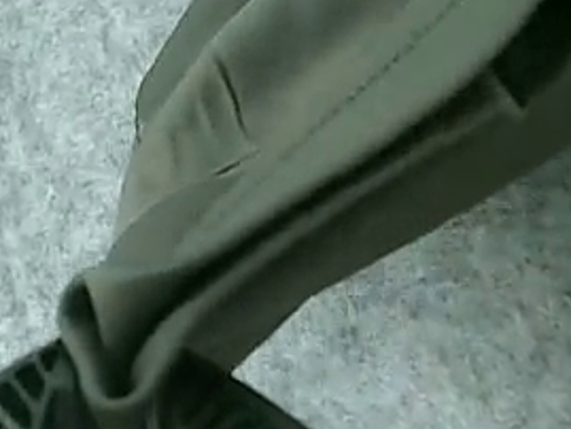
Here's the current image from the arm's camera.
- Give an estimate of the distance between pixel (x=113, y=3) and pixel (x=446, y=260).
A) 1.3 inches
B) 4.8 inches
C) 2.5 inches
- B) 4.8 inches
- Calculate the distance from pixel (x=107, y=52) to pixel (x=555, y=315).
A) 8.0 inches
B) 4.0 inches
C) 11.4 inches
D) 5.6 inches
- D) 5.6 inches
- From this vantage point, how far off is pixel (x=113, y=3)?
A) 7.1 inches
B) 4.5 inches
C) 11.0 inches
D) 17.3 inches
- C) 11.0 inches
